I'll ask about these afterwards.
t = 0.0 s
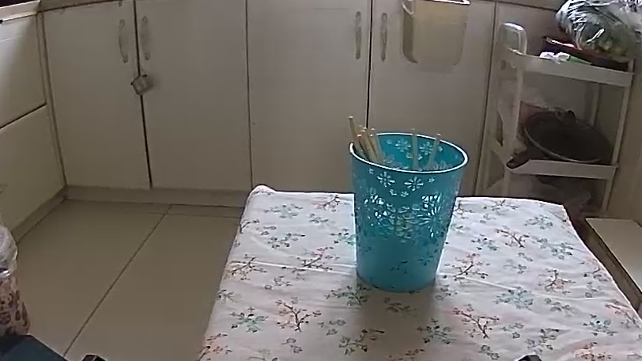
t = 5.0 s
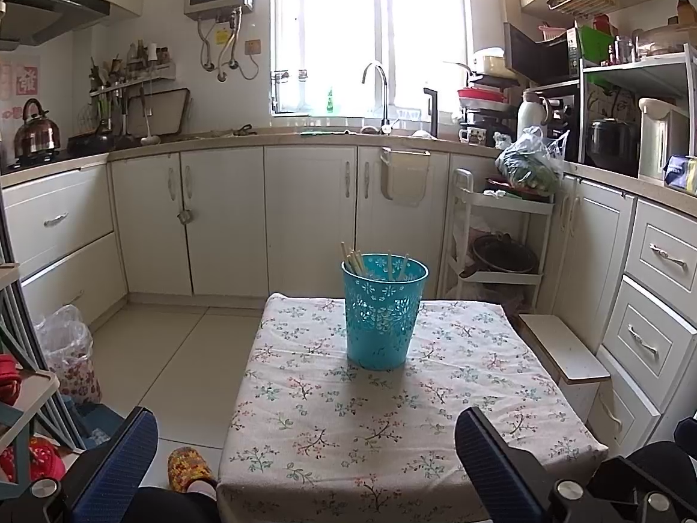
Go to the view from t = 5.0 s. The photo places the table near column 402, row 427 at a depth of 18.3 inches.
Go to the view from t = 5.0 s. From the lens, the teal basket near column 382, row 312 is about 21.0 inches away.
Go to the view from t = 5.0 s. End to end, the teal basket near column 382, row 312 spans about 7.8 inches.
